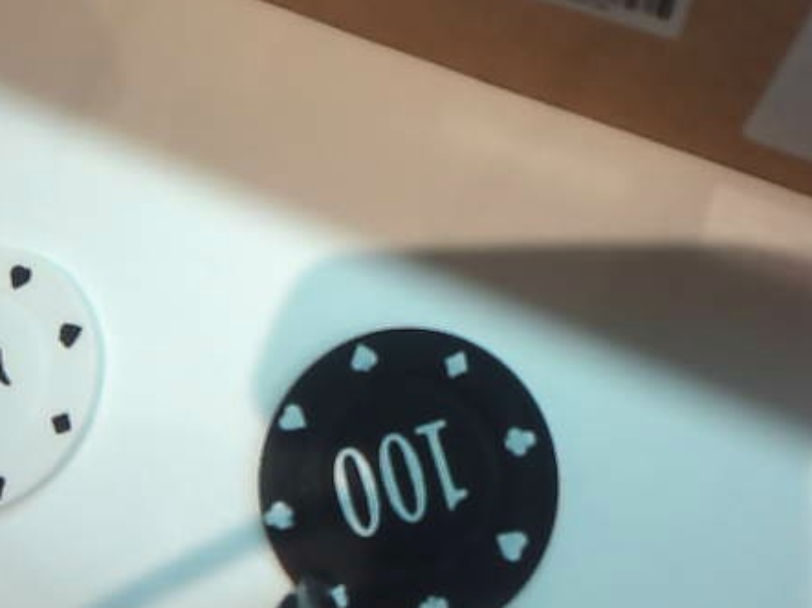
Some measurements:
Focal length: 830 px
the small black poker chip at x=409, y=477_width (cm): 3.8
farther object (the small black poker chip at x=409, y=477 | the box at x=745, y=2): small black poker chip
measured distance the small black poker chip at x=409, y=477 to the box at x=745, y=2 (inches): 2.6
